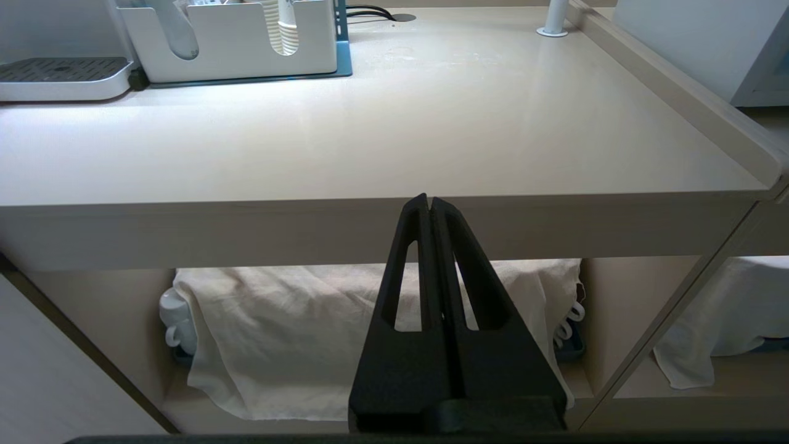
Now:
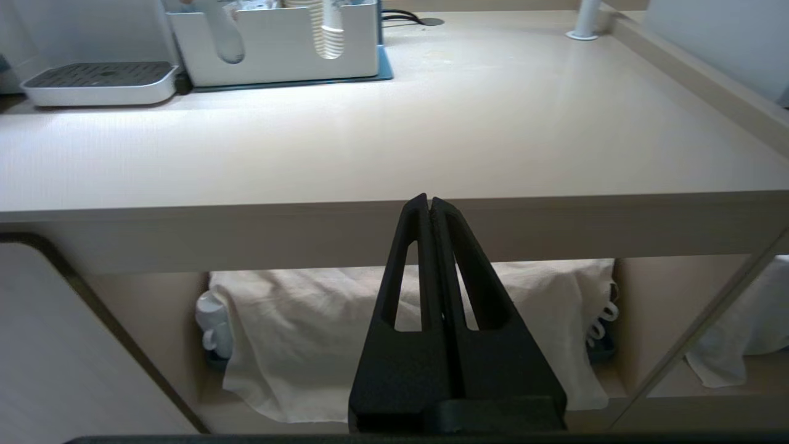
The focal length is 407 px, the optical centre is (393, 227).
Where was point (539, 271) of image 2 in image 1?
[502, 270]
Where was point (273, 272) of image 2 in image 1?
[238, 270]
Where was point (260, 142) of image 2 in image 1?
[204, 139]
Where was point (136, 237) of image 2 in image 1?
[72, 234]
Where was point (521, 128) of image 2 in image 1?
[470, 126]
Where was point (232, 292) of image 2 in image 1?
[195, 289]
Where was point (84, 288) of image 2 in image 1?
[28, 285]
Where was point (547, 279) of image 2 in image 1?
[510, 278]
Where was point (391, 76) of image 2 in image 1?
[350, 73]
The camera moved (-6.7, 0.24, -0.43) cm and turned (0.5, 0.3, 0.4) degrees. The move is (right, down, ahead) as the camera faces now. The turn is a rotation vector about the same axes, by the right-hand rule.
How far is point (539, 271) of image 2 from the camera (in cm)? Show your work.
Match in image 1: (502, 270)
Lens distortion: small
Corrected for the turn = (502, 270) rotated by (-0.5, -0.3, -0.4) degrees = (500, 273)
Parallax in x = 500 − 539 = -39 px
Pixels from centre = 500 − 393 = 107 px
Depth = (focal length × move right − pixels from centre × move ahead) ÷ parallax = (407 × (-6.7) − 107 × (-0.43)) ÷ (-39) = (-2726.9 − (-46.01)) ÷ (-39) = -2680.89 ÷ (-39) = 68.7 cm
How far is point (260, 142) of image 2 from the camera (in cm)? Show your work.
Match in image 1: (204, 139)
Lens distortion: small
Corrected for the turn = (204, 139) rotated by (-0.5, -0.3, -0.4) degrees = (201, 144)
Parallax in x = 201 − 260 = -59 px
Pixels from centre = 201 − 393 = -192 px
Depth = (focal length × move right − pixels from centre × move ahead) ÷ parallax = (407 × (-6.7) − (-192) × (-0.43)) ÷ (-59) = (-2726.9 − 82.56) ÷ (-59) = -2809.46 ÷ (-59) = 47.6 cm
